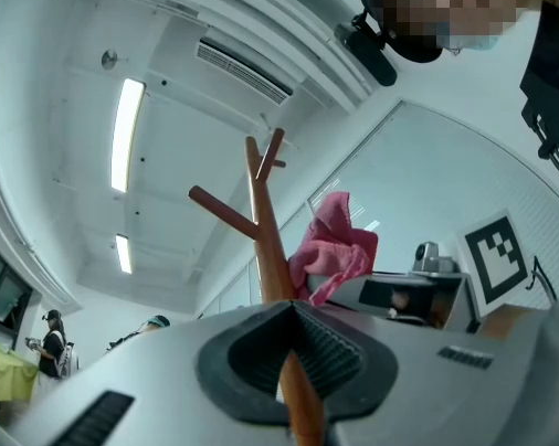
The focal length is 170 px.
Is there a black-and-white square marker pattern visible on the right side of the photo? Yes, there is.
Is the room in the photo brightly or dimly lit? The room is brightly lit, with illuminated light fixtures on the ceiling.
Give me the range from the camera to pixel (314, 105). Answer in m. approximately 1.73 m
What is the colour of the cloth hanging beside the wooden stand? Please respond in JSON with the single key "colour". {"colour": "pink"}
